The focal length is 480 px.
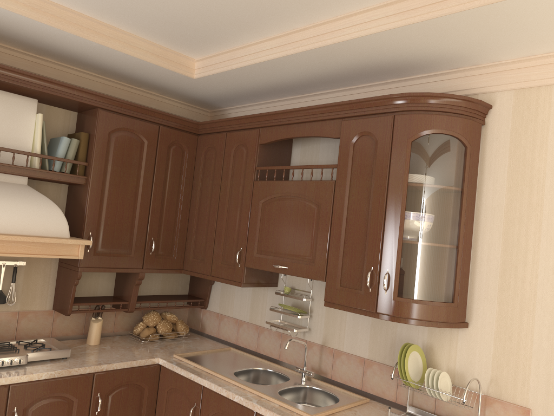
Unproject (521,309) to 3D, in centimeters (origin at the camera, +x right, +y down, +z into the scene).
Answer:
(103, 43, 203)

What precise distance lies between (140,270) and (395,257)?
164 centimetres

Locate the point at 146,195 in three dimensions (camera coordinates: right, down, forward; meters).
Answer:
(-0.82, -0.08, 3.01)

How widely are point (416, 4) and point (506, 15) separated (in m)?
0.33

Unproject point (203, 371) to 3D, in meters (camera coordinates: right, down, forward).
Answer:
(-0.40, 0.89, 2.61)

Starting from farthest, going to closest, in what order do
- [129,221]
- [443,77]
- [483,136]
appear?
[129,221]
[443,77]
[483,136]

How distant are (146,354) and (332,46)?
201cm

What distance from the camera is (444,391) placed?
2087mm

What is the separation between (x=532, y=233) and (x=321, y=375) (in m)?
1.36

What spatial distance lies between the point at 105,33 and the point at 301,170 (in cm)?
133

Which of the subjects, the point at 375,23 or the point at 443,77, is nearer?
the point at 375,23

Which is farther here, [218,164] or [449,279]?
[218,164]

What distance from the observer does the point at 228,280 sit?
2.89 m

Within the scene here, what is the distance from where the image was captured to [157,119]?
303 cm

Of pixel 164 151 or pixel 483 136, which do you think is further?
pixel 164 151

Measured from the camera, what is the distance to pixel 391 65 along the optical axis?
236 centimetres

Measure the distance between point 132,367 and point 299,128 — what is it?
63.8 inches

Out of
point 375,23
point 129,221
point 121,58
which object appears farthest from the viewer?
point 129,221

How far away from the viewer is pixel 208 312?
3.46 meters

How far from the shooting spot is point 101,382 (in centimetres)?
253

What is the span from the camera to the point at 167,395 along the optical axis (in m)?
2.71

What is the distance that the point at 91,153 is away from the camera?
278 centimetres

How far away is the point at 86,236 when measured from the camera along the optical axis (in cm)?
275
